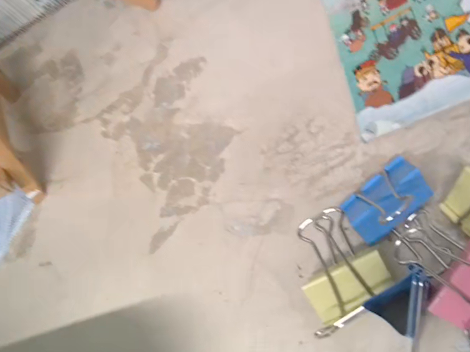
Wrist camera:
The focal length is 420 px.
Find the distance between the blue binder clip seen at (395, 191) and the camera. 255 mm.
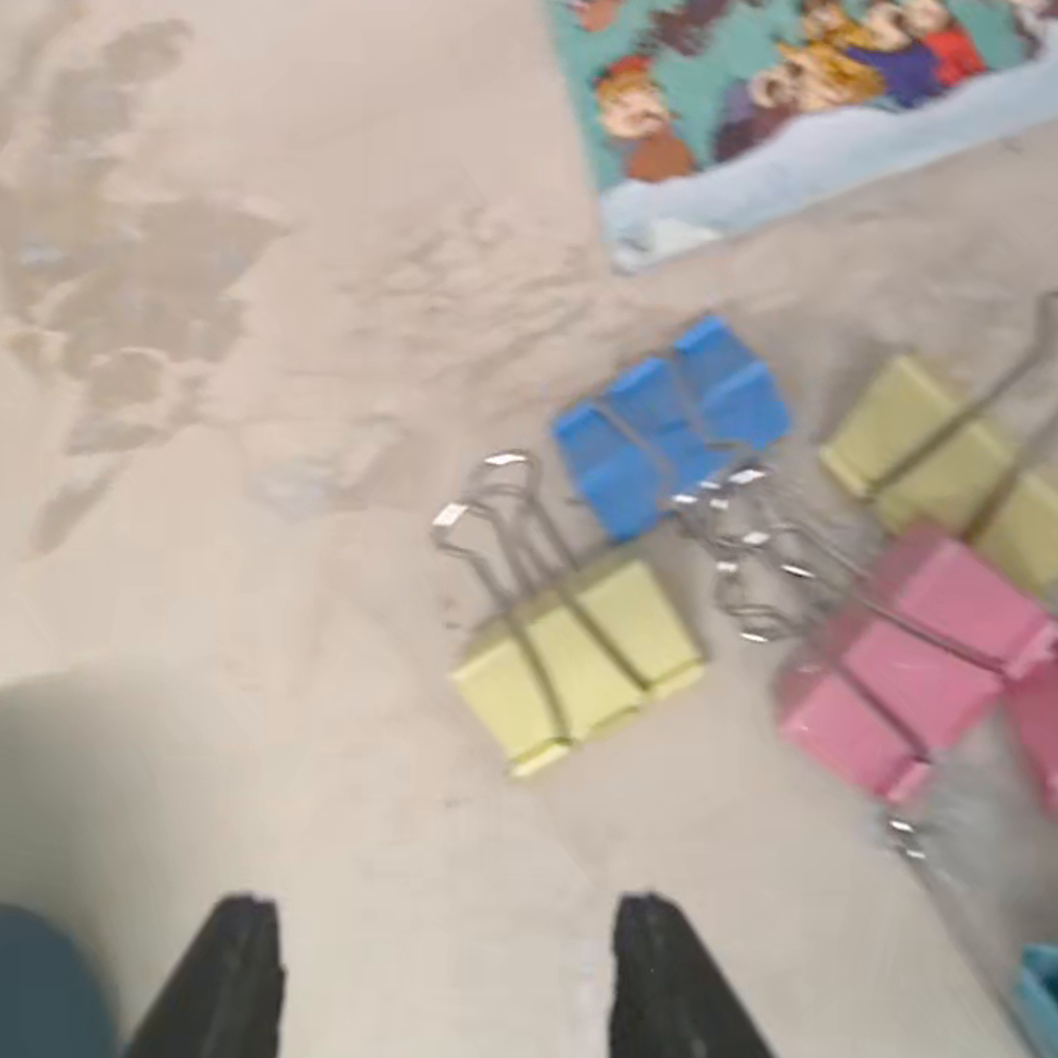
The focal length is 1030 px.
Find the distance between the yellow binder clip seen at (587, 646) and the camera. 238 mm.
